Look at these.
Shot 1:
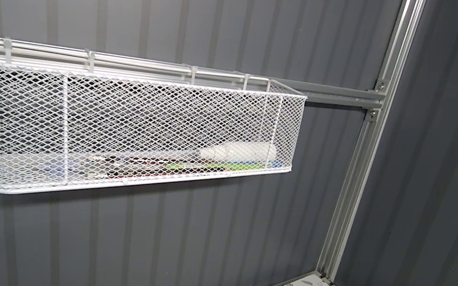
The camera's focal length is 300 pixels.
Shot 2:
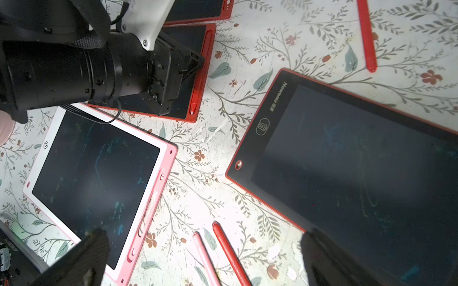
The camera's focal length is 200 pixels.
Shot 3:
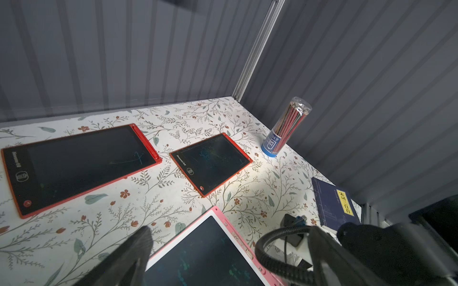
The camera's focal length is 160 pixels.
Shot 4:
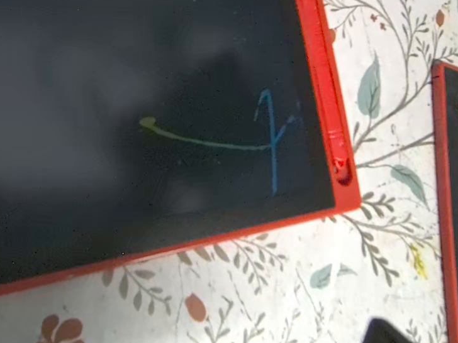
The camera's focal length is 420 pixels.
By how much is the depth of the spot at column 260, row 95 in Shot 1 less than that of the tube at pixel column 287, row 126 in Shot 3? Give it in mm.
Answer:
131 mm.
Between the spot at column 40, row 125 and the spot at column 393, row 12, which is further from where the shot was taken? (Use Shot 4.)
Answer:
The spot at column 393, row 12.
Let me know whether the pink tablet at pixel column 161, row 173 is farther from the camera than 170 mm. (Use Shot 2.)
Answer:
Yes.
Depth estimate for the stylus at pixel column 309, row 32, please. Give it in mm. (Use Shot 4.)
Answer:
194 mm.
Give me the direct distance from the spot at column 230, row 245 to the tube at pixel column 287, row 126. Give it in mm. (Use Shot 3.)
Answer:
365 mm.
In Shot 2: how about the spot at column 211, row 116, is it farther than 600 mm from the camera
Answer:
No.
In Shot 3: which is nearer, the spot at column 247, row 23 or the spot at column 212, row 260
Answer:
The spot at column 212, row 260.
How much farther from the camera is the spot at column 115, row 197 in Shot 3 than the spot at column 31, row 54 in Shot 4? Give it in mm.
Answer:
174 mm.
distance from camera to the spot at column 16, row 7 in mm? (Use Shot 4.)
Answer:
125 mm.
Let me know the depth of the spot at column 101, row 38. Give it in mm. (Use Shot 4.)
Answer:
140 mm.
